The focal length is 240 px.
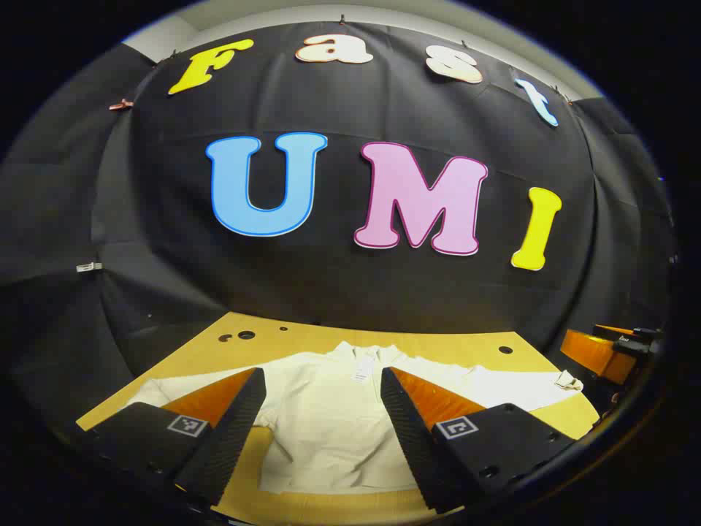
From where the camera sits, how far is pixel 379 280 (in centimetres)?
63.8

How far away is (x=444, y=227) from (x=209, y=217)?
0.647 meters

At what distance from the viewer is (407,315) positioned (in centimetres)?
68.0

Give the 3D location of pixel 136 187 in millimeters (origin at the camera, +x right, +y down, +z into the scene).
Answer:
(-704, -302, 498)

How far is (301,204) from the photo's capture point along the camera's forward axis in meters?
0.558

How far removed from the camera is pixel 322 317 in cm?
70.8

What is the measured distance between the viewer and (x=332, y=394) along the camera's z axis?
1.350 feet

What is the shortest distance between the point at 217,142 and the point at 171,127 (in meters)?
0.235

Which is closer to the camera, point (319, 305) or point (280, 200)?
point (280, 200)

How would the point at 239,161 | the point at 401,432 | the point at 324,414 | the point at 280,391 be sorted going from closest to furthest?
the point at 401,432
the point at 324,414
the point at 280,391
the point at 239,161

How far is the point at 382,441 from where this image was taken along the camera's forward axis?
27.6 cm

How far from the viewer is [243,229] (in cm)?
57.6

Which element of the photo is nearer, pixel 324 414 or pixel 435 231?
pixel 324 414

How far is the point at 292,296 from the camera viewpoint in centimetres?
68.3

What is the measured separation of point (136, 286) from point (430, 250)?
3.072 ft

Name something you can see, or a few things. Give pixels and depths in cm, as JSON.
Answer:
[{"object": "garment", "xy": [328, 431], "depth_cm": 30.0}]

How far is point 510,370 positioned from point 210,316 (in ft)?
3.249

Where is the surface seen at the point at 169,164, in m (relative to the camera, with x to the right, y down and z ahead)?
(-0.547, -0.356, 0.499)
